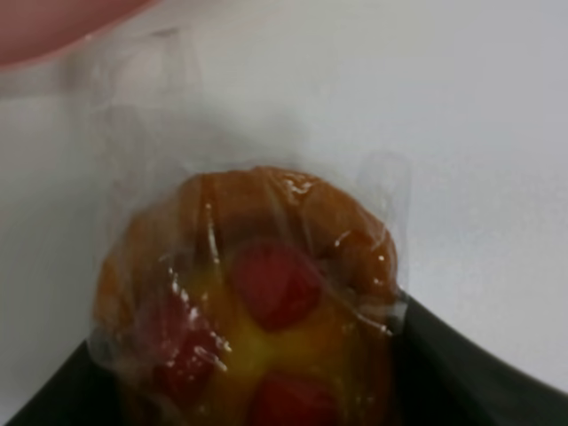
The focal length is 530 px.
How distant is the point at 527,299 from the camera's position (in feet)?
0.42

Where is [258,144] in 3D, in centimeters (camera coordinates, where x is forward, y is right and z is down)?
(12.6, -0.6, -1.7)

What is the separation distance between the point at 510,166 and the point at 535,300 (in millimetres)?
33

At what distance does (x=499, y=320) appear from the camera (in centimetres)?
12.9

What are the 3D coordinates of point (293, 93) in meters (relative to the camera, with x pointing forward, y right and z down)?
(0.125, 0.003, -0.029)

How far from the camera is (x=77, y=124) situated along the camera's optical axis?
0.12m

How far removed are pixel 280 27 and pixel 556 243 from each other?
8.3cm

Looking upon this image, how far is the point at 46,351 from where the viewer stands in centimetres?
12.4

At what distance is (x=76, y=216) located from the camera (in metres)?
0.12

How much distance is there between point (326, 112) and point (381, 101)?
0.043ft

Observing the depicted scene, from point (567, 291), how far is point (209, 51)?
0.335ft

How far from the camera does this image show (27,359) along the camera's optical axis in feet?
0.41

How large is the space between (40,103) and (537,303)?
0.410ft

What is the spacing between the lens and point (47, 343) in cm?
12.4

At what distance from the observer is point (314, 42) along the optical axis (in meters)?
0.12

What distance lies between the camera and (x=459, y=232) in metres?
0.13

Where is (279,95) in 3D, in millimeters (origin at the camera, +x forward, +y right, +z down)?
(124, -1, -28)

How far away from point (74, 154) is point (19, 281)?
3.2 cm
